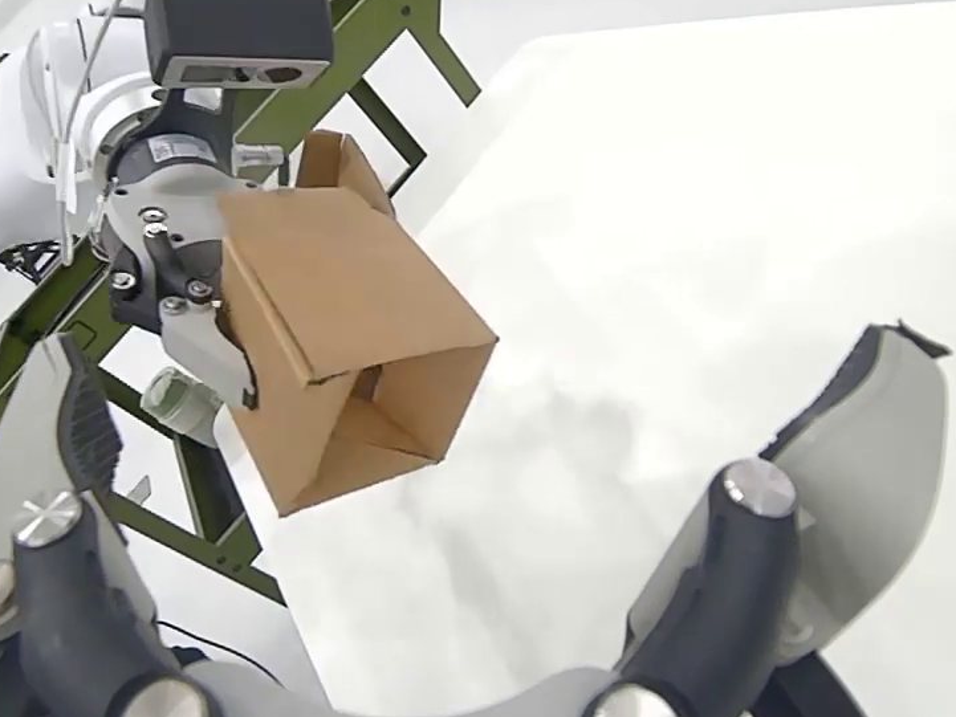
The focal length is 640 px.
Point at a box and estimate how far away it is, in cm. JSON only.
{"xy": [369, 353], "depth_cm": 21.2}
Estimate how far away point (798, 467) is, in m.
0.073
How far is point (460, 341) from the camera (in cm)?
23.1
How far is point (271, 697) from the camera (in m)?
0.061
